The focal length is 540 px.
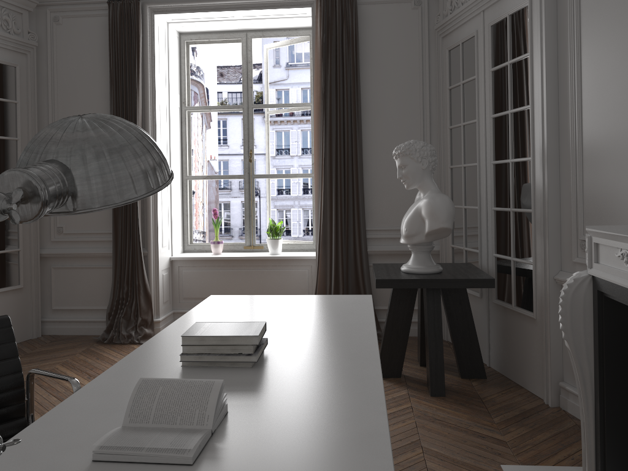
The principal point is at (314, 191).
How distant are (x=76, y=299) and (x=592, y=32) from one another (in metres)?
4.75

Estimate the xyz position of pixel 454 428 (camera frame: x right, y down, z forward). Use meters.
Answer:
(0.78, 1.31, 2.99)

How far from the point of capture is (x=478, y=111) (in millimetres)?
4102

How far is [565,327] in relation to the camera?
94.2 inches

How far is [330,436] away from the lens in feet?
4.17

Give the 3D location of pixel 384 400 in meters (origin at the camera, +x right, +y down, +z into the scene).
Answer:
(0.19, 0.57, 1.48)

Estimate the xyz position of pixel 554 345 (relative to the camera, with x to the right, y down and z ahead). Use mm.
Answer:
(1446, 925, 3255)

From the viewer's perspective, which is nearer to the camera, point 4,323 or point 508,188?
point 4,323

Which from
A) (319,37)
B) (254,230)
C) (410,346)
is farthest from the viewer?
(254,230)

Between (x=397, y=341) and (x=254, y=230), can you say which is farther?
(x=254, y=230)

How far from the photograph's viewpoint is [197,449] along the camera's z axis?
1182mm

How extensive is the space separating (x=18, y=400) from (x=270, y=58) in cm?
734

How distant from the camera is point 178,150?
5.66 meters

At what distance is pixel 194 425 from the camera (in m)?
1.29

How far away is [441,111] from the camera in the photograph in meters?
4.71

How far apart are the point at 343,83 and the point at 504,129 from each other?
1.62m

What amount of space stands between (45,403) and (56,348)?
1.35 metres

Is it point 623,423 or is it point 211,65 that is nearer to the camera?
point 623,423

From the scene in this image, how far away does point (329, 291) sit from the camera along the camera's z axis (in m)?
4.77

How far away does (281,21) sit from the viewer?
214 inches

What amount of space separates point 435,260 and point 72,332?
3.46m

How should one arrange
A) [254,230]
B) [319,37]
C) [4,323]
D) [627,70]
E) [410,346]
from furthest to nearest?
[254,230] → [319,37] → [410,346] → [627,70] → [4,323]

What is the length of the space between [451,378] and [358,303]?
1.47 metres
